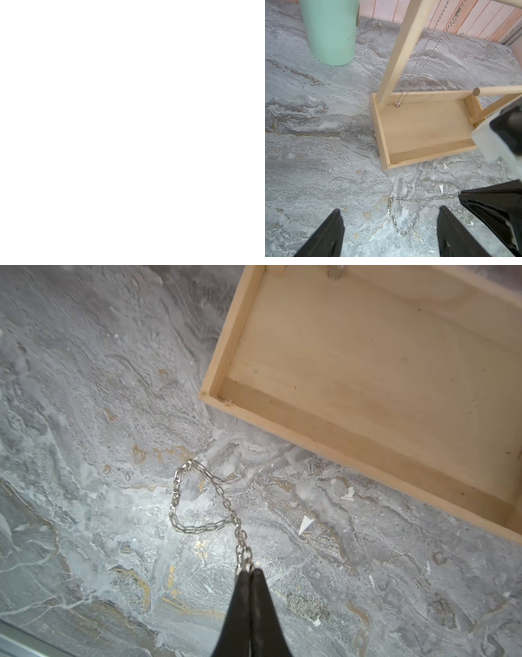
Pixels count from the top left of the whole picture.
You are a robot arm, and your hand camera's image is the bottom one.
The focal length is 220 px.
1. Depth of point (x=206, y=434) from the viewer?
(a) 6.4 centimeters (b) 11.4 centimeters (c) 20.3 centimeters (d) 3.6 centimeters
c
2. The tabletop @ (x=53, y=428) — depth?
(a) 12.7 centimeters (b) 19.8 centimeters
b
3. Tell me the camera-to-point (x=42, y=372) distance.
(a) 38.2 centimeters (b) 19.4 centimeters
b
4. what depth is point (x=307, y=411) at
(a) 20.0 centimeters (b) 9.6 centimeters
a
